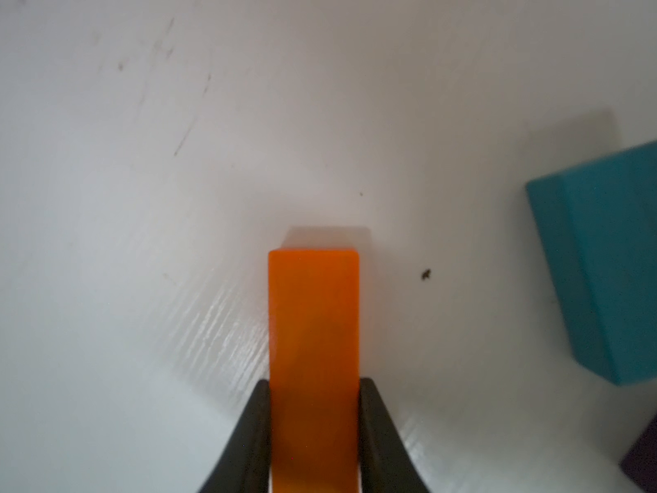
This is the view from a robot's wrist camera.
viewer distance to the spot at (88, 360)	10 centimeters
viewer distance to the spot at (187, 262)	10 centimeters
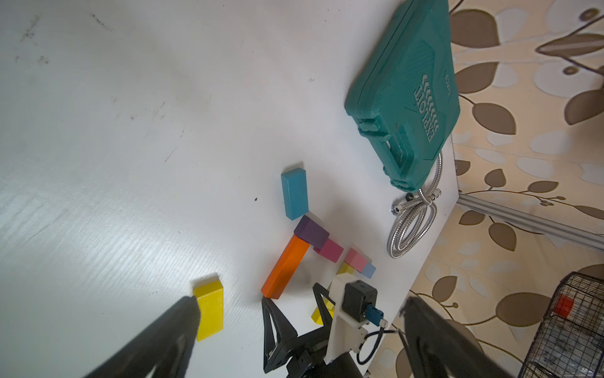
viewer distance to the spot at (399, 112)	29 centimeters
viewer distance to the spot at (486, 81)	44 centimeters
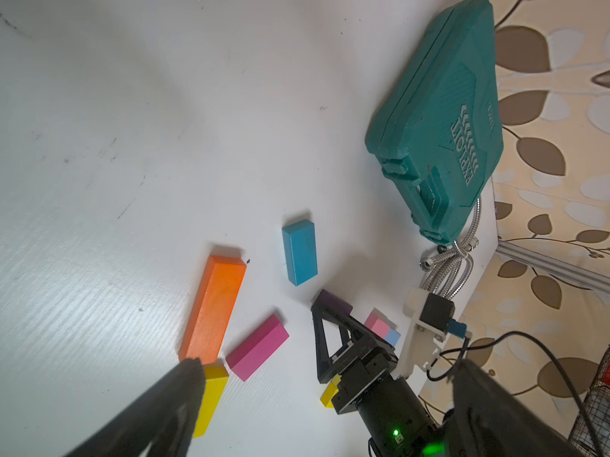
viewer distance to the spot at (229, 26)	17 centimeters
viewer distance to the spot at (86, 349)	19 centimeters
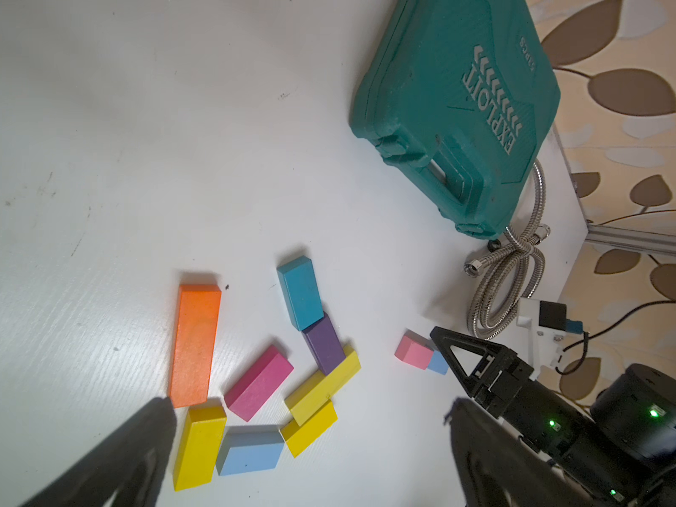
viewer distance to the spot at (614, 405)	29 centimeters
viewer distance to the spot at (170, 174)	18 centimeters
